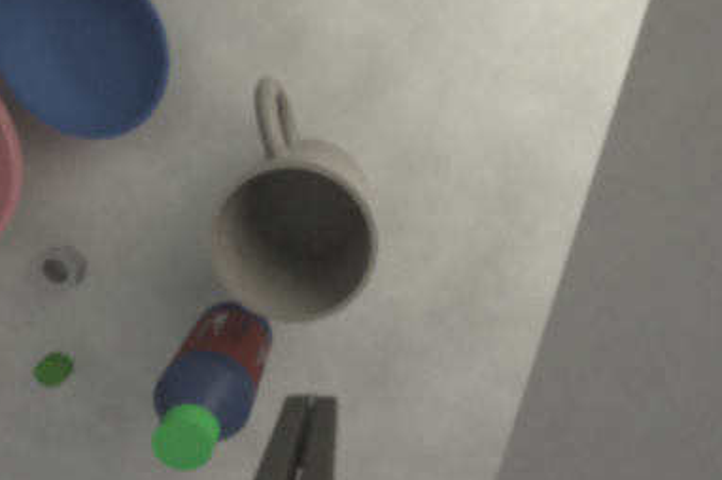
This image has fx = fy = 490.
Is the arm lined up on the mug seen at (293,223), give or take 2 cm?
no
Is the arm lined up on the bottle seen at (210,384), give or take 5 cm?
no
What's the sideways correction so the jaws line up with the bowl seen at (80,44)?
6.1 in to the left
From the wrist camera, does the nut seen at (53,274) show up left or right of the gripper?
left
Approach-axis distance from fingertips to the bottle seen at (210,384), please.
about 4.7 in
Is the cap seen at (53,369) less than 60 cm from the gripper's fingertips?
yes
